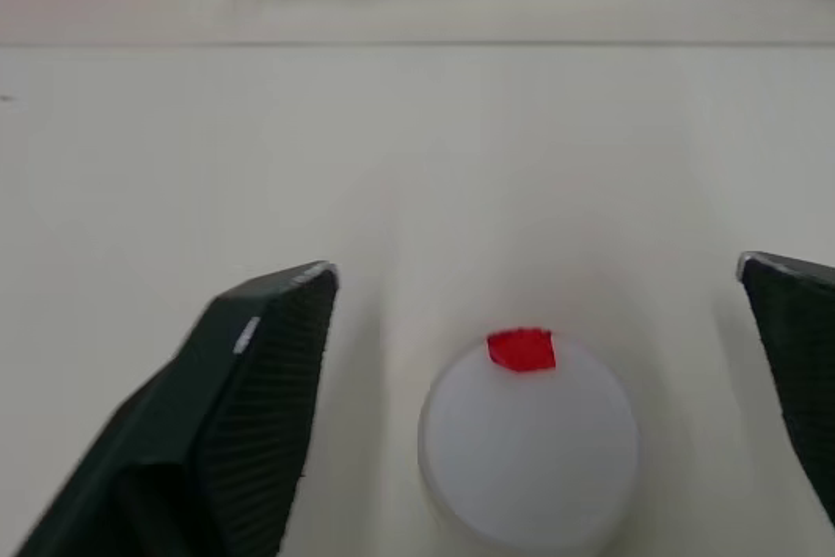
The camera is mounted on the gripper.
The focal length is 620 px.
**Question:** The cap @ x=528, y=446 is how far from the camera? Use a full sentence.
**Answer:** Looking through the camera, the cap @ x=528, y=446 is about 9.5 centimetres away.

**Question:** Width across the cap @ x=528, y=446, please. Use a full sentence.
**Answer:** For the cap @ x=528, y=446, the width is 3.6 centimetres.

